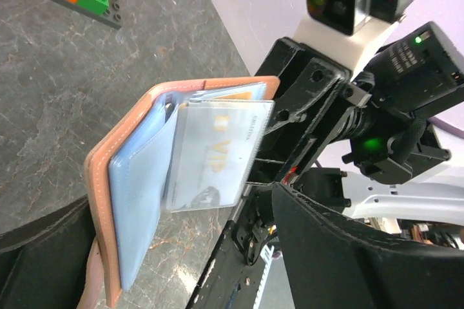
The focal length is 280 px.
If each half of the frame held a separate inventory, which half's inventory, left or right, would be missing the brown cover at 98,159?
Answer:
right
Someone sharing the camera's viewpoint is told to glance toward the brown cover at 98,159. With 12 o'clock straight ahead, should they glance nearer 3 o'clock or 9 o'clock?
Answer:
9 o'clock
